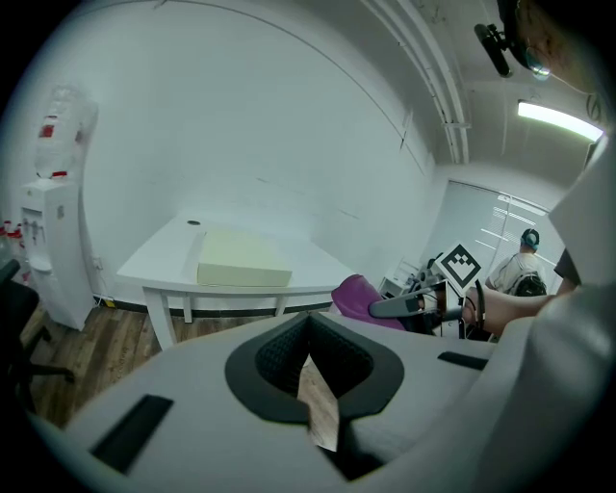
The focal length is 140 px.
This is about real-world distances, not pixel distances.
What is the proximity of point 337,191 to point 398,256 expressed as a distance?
198.6cm

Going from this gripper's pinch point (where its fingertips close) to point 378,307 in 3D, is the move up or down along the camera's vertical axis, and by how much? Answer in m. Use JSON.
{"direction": "down", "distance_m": 0.047}

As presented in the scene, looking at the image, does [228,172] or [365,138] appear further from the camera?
[365,138]

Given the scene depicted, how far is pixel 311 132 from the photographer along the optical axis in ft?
2.863

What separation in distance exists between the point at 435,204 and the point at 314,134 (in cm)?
286.1

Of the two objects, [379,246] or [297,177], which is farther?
[379,246]

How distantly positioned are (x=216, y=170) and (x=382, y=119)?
1645mm

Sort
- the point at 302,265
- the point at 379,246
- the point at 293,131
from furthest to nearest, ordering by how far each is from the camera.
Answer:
the point at 379,246 > the point at 293,131 > the point at 302,265

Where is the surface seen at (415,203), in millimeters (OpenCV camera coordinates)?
(1820, -721, 2123)

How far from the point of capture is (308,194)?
1048mm

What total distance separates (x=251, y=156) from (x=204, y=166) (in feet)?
0.901

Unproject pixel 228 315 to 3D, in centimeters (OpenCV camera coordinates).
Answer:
(-67.8, 58.9, 107.0)

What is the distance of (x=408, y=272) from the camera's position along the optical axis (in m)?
2.481

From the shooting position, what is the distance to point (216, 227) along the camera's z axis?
690mm

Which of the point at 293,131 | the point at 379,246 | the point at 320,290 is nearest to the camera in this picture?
the point at 320,290

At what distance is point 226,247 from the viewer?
0.404m

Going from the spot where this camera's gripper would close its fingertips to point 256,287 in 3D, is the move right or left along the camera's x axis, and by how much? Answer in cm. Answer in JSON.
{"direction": "left", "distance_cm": 15.4}

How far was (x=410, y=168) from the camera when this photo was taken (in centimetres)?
170.9

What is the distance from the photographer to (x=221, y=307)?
101.4 centimetres

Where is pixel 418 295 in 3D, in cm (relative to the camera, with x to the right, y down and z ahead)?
(16.4, 7.5, 18.3)

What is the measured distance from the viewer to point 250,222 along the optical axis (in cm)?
90.0

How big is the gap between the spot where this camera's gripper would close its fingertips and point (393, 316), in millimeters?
158

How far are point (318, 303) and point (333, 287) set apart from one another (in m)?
1.161

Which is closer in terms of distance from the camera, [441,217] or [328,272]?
[328,272]

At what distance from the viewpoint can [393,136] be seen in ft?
4.286

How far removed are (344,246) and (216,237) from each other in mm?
1238

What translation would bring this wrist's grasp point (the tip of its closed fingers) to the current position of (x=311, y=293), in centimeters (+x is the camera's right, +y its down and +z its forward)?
(0.1, 12.2, 41.1)
